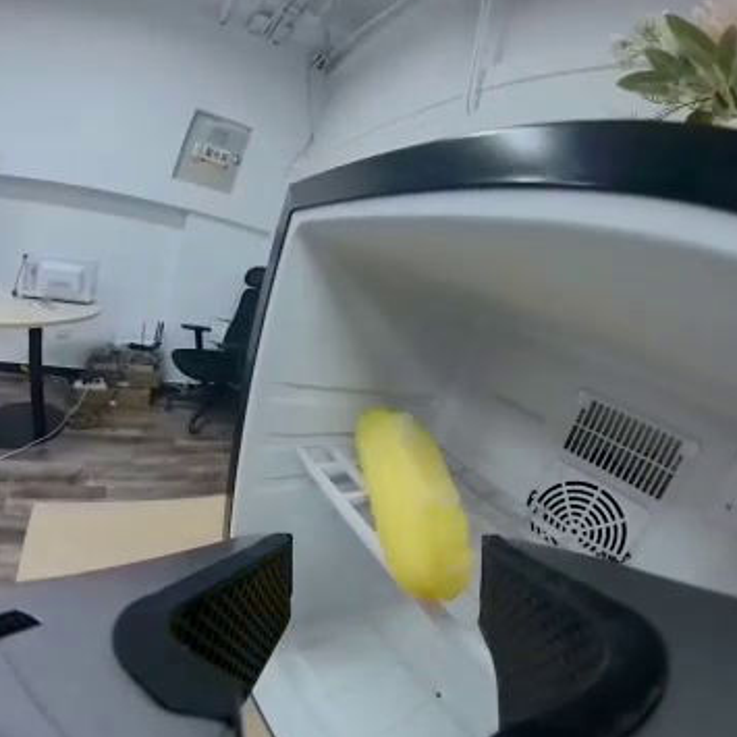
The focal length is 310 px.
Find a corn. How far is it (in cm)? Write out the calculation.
Location: (410, 497)
Endpoints: (372, 517), (455, 489)
Span in the image = √((455 − 372)² + (517 − 489)²) = 88 px
Real span ≈ 4.0 cm
Depth = focal length × real span / span in the image = 310 × 4.0 / 88 = 14.1 cm
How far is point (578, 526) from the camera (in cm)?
21.7
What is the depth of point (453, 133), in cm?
107.7
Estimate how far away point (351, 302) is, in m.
0.21
